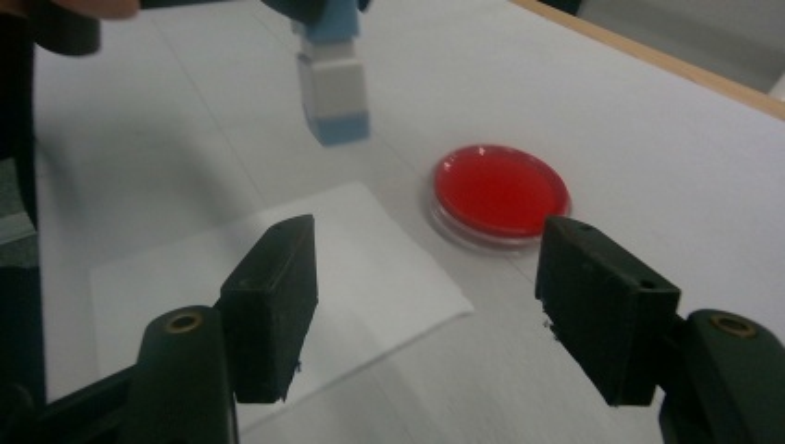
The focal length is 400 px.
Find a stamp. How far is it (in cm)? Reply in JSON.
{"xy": [330, 78], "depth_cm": 10.8}
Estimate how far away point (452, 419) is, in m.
0.15
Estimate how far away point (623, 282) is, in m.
0.07
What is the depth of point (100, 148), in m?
0.25
